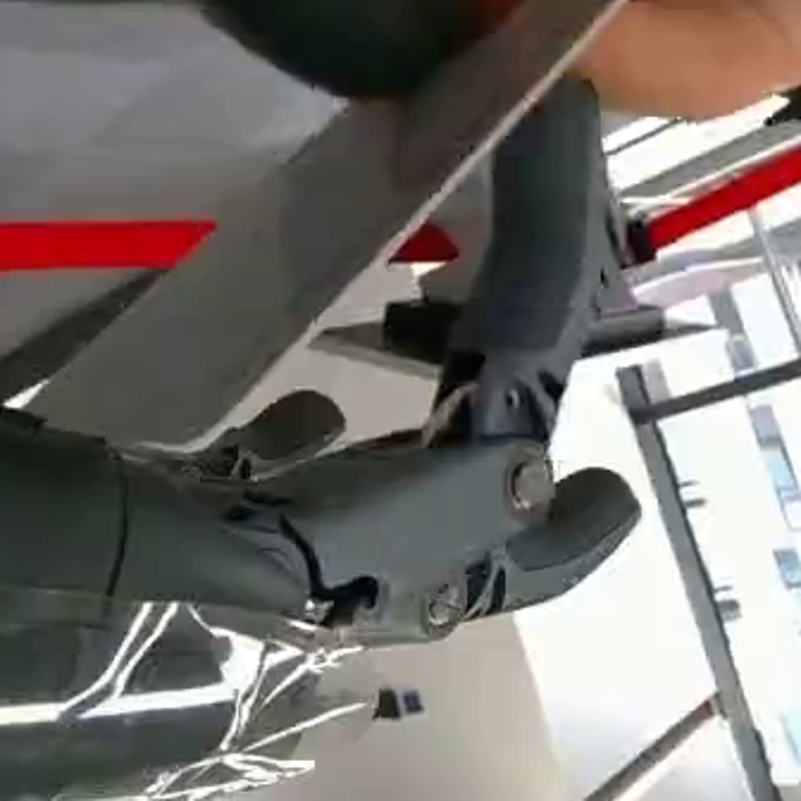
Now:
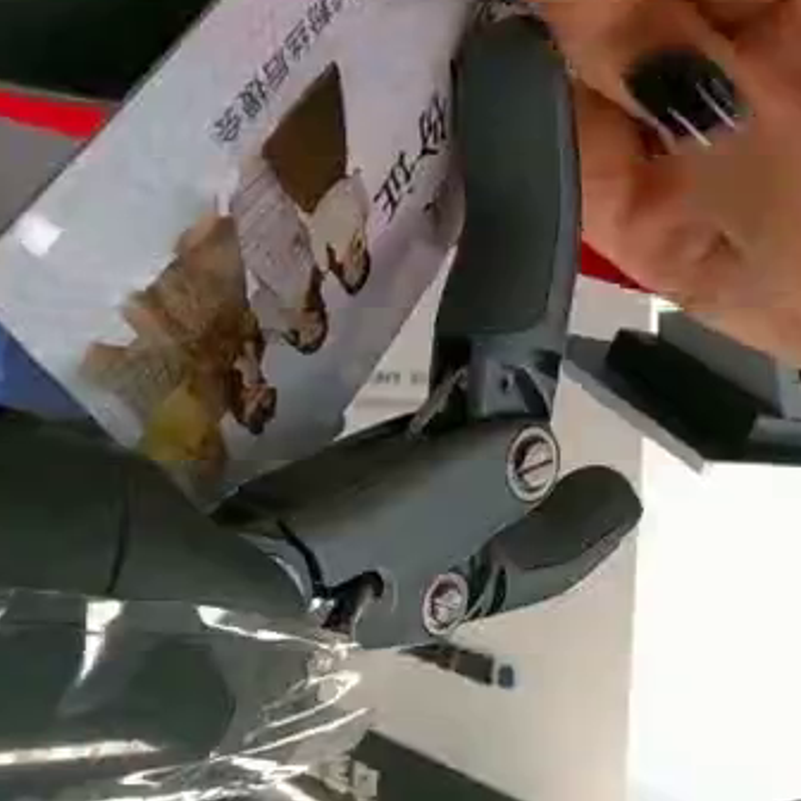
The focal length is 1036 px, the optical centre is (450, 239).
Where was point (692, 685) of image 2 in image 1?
[590, 650]
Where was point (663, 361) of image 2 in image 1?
[445, 329]
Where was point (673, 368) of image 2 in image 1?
[455, 331]
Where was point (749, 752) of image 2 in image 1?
[661, 690]
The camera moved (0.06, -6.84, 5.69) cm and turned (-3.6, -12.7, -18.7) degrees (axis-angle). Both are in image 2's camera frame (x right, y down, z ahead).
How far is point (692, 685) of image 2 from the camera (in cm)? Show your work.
In image 1: (590, 650)
Lens distortion: small
With the camera's turn undone = (590, 650) rotated by (3.6, 12.7, 18.7) degrees = (689, 653)
Disparity in y = 653 - 685 = -32 px
Pixels from centre = 653 - 239 = 414 px
Depth = (focal length · move down - pixels from centre · move ahead) / disparity = (1036 · (-6.84) - 414 · 5.69) / (-32) = (-7086.24 - 2355.66) / (-32) = -9441.9 / (-32) = 295.1 cm
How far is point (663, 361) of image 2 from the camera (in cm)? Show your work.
In image 1: (445, 329)
Lens distortion: small
With the camera's turn undone = (445, 329) rotated by (3.6, 12.7, 18.7) degrees = (655, 297)
Disparity in y = 297 - 361 = -64 px
Pixels from centre = 297 - 239 = 58 px
Depth = (focal length · move down - pixels from centre · move ahead) / disparity = (1036 · (-6.84) - 58 · 5.69) / (-64) = (-7086.24 - 330.02) / (-64) = -7416.26 / (-64) = 115.9 cm
